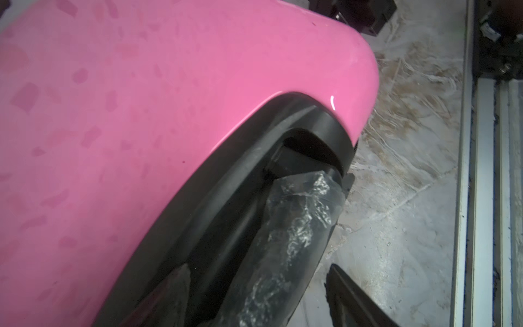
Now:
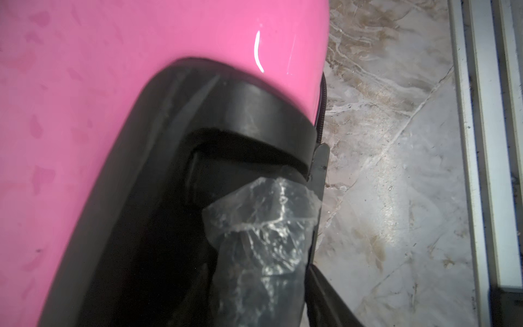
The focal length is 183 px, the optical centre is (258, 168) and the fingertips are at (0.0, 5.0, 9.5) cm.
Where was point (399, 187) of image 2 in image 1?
[396, 245]
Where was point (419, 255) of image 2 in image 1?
[402, 312]
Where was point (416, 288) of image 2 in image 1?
out of view
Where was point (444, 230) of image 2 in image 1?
[428, 297]
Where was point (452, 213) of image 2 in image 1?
[438, 284]
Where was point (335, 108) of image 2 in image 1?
[357, 164]
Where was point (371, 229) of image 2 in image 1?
[365, 274]
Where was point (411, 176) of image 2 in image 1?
[408, 240]
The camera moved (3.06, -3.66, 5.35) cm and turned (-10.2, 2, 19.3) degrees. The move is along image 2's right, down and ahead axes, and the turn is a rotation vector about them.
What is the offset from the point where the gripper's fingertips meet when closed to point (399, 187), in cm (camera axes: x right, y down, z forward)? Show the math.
In image 1: (396, 245)
Lens distortion: small, but non-square pixels can throw off triangulation
Depth ≈ 23.5 cm
Right of the camera ≈ 18.1 cm
Down from the camera ≈ 2.2 cm
From the fingertips = (right, down, depth) - fingertips = (18.1, 2.2, 23.5) - (0.0, 5.0, 9.5) = (18.1, -2.8, 14.0) cm
If I closed now, would that point be between the fingertips? no
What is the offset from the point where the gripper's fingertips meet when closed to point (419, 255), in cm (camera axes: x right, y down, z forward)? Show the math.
In image 1: (402, 312)
Lens distortion: small, but non-square pixels can throw off triangulation
Depth ≈ 22.4 cm
Right of the camera ≈ 19.8 cm
Down from the camera ≈ 9.9 cm
From the fingertips = (right, down, depth) - fingertips = (19.8, 9.9, 22.4) - (0.0, 5.0, 9.5) = (19.8, 4.9, 12.9) cm
If I closed now, would that point be between the fingertips? no
